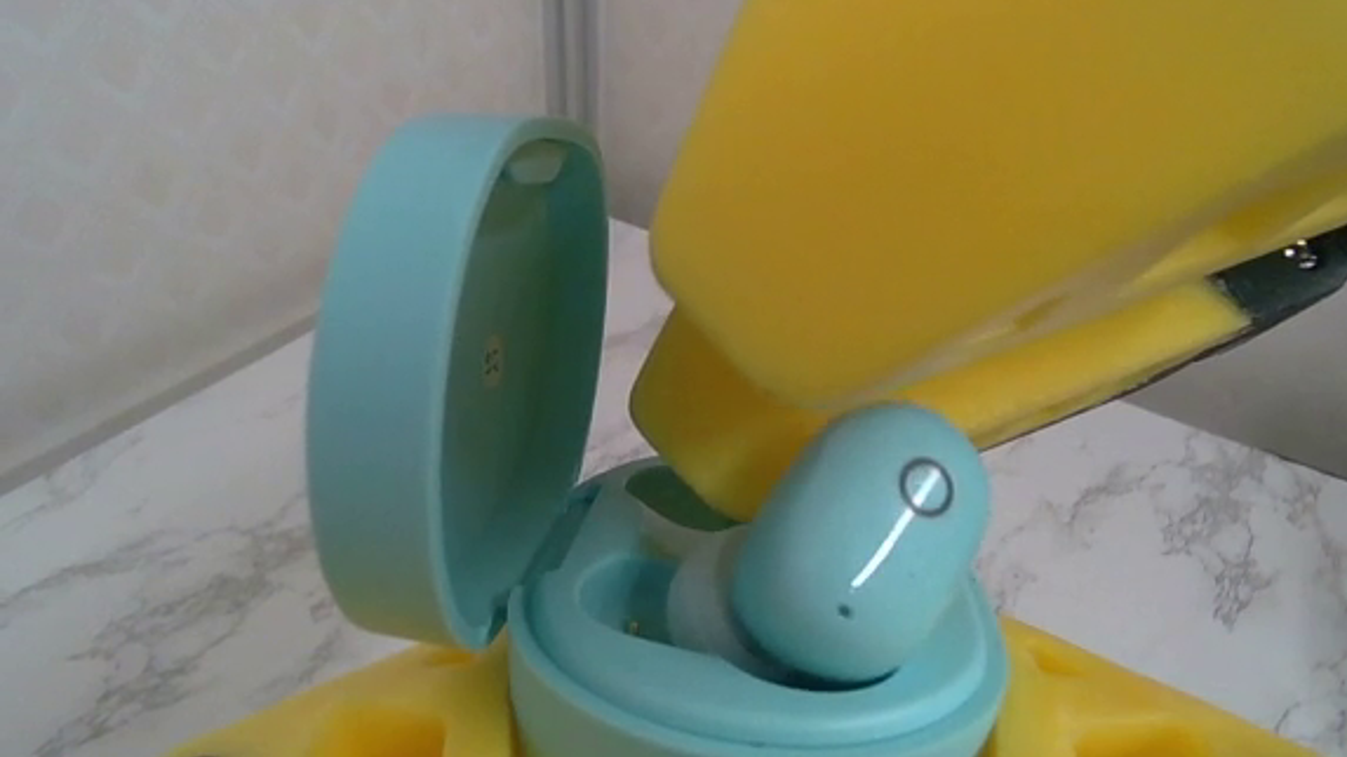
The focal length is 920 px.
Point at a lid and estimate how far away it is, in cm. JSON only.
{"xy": [426, 532], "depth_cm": 6.2}
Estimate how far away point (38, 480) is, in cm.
50.1
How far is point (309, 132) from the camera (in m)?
0.624
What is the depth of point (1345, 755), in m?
0.438
